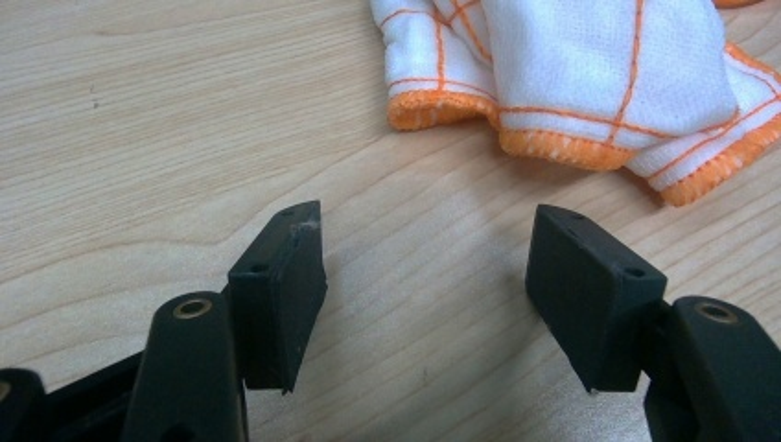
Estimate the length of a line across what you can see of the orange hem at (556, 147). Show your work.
Actual size ≈ 3.3 cm
Edge pixels: (499, 136), (627, 161)
Apparent size = √((627 − 499)² + (161 − 136)²) = 130 px
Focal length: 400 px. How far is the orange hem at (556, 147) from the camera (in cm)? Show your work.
Distance from the camera = focal length × actual size ÷ apparent size = 400 × 3.3 ÷ 130 = 10.2 cm
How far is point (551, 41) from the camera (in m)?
0.098
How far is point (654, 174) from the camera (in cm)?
11.3
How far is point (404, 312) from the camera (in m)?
0.104
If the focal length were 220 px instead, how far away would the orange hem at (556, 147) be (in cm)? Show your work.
Distance from the camera = focal length × actual size ÷ apparent size = 220 × 3.3 ÷ 130 = 5.6 cm
